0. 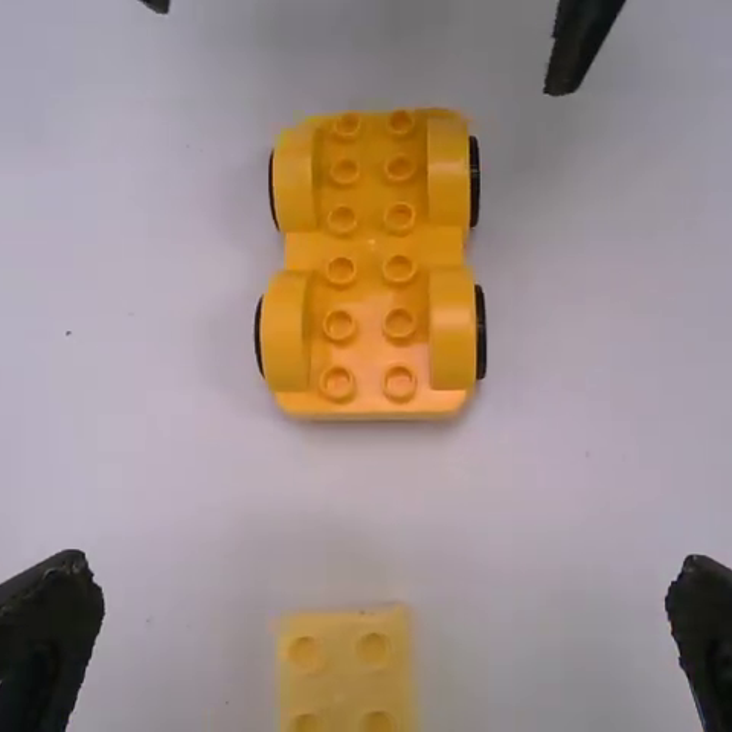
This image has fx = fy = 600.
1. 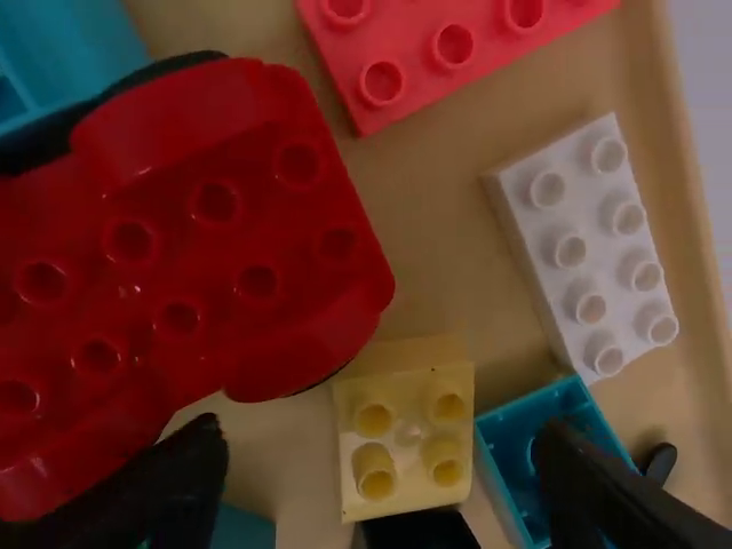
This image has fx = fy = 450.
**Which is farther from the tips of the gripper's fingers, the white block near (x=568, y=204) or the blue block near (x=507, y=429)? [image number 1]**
The white block

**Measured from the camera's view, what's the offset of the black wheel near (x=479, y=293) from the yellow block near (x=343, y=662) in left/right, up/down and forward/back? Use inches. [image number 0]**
1.4in to the right, then 3.5in up, then 0.8in forward

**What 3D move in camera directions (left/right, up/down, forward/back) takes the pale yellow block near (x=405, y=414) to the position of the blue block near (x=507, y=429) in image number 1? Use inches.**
1.1in to the right, then 0.4in down, then 0.7in forward

